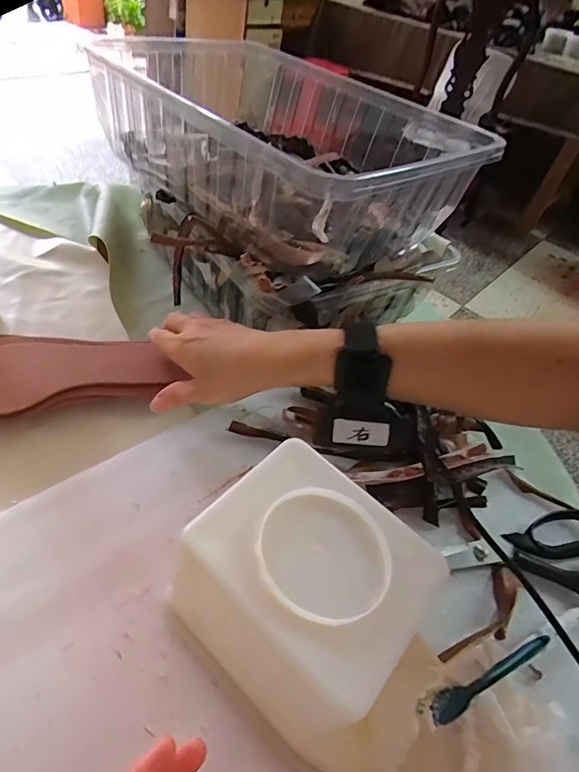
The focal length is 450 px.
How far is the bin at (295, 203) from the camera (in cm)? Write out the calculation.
Edges: (84, 46), (465, 193)
True size across the line of sight ≈ 44.4 cm
Size in the image = sqrt((465 - 84)^2 + (193 - 46)^2) = 408 px
Distance = focal length * true size / size in the image = 450 * 44.4 / 408 = 49.0 cm
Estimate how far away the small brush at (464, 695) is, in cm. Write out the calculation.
Edges: (432, 722), (549, 635)
True size across the line of sight ≈ 8.6 cm
Size in the image = sqrt((549 - 432)^2 + (722 - 635)^2) = 146 px
Distance = focal length * true size / size in the image = 450 * 8.6 / 146 = 26.5 cm
